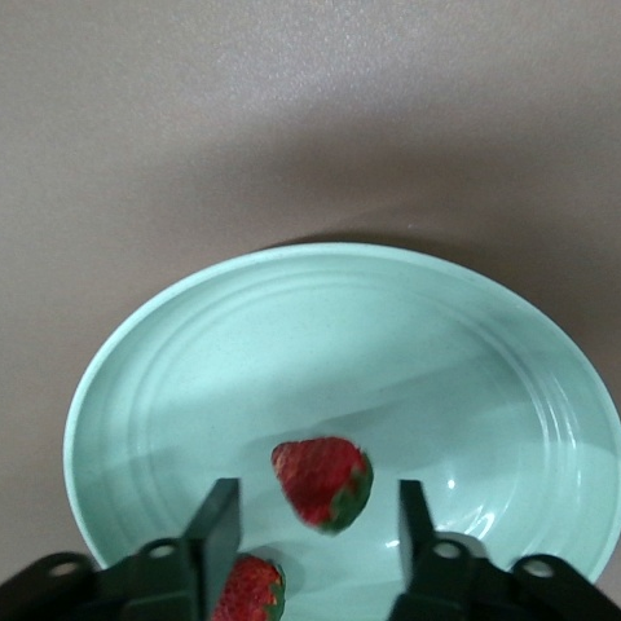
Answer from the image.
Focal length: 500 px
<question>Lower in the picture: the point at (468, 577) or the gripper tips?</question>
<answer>The point at (468, 577)</answer>
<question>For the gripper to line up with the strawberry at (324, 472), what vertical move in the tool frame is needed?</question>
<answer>Up by 11 mm</answer>
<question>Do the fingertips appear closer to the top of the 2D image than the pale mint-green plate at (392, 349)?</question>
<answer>No</answer>
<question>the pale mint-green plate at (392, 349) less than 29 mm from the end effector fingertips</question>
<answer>No</answer>
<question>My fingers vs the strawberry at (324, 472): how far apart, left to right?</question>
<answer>Right by 2 mm</answer>
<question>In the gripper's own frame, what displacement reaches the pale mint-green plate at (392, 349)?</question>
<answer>Right by 25 mm / up by 49 mm / forward by 16 mm</answer>
